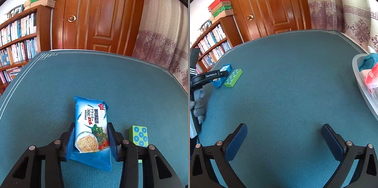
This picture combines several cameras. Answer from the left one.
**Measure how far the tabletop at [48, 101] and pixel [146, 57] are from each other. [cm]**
approx. 67.9 centimeters

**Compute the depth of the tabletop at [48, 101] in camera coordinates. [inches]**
approx. 6.1 inches

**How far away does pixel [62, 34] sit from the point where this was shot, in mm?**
approx. 679 millimeters

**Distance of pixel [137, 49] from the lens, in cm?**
approx. 66.3 centimeters

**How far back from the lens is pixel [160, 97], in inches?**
approx. 8.3 inches

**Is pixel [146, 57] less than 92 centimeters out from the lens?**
yes

